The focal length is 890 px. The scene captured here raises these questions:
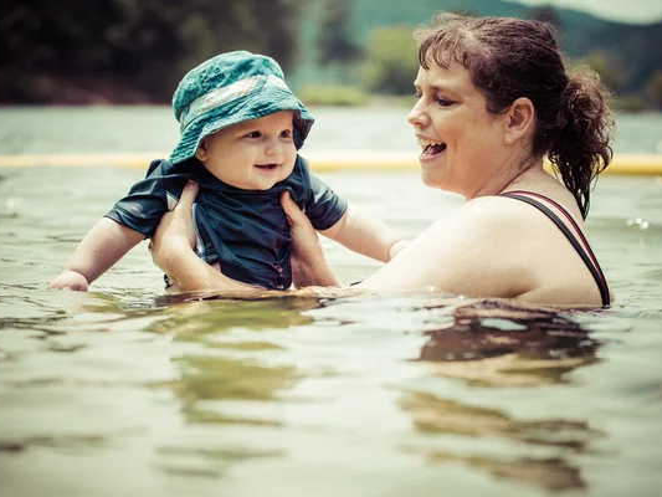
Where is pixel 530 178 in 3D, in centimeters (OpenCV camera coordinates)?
(73, -26, 327)

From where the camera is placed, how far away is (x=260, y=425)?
76.8 inches

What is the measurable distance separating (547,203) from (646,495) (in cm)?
156

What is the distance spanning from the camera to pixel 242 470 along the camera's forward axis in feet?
5.66

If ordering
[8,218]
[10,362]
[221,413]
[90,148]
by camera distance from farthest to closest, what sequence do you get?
1. [90,148]
2. [8,218]
3. [10,362]
4. [221,413]

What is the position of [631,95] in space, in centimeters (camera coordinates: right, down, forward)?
(2095, -1069, 6266)

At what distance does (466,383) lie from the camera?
2.25m

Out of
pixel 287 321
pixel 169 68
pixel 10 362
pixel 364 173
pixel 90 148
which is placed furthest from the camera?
pixel 169 68

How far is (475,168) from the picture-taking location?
3392mm

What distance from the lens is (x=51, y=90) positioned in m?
50.5

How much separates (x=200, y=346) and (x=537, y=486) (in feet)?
3.92

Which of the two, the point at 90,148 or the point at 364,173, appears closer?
the point at 364,173

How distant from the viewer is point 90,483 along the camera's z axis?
1668mm

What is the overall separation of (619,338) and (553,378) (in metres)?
0.54

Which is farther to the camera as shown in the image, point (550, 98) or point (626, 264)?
point (626, 264)

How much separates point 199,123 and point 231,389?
61.3 inches

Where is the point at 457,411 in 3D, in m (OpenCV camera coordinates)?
(0.29, 0.37, 2.05)

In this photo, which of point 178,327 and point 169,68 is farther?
point 169,68

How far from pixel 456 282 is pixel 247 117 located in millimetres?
1002

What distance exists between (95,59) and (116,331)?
182 ft

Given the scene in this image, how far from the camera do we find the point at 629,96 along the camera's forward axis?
62.7 m

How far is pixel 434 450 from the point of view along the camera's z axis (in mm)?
1836

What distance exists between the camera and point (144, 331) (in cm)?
276
